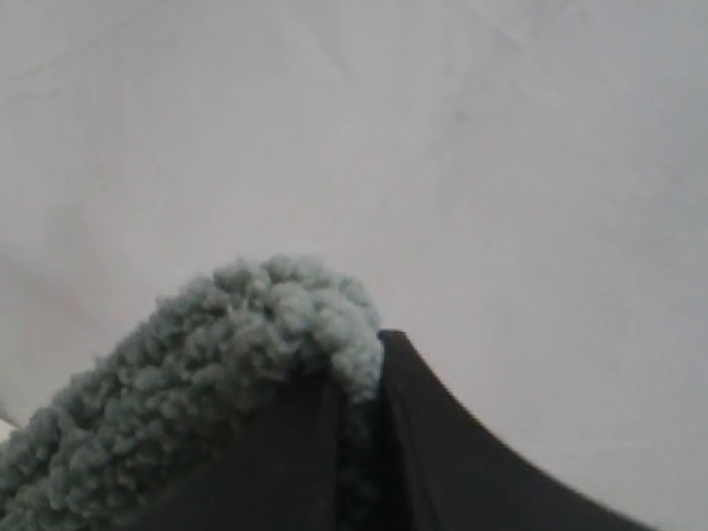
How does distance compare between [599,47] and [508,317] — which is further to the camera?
[508,317]

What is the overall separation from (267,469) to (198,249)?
1.364ft

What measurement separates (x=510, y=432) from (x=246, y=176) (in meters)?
0.27

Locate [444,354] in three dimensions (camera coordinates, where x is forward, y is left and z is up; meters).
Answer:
(0.491, -0.064, -0.063)

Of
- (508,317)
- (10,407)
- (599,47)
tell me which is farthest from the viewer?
(10,407)

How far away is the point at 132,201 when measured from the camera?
46.7 centimetres

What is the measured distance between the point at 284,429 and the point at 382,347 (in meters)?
0.03

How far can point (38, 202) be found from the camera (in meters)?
0.47

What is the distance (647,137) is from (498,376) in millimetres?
189

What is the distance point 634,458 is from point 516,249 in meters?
0.18

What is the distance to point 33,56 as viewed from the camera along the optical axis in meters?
0.43

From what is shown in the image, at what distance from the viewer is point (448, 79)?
1.363 feet

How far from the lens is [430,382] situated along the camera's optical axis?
9.7 centimetres

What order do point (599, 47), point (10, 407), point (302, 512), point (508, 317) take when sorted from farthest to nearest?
point (10, 407) > point (508, 317) > point (599, 47) > point (302, 512)

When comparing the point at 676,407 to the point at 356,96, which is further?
the point at 676,407

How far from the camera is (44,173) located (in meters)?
0.47

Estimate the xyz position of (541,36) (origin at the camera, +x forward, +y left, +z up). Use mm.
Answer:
(401, -111, 135)

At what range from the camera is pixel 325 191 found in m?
0.45

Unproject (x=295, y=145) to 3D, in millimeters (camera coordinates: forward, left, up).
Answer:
(441, 38, 78)

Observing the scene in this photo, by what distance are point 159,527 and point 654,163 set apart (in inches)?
16.63

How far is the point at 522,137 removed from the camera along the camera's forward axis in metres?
0.42

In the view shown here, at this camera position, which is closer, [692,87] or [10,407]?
[692,87]

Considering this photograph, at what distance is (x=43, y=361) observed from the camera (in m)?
0.53
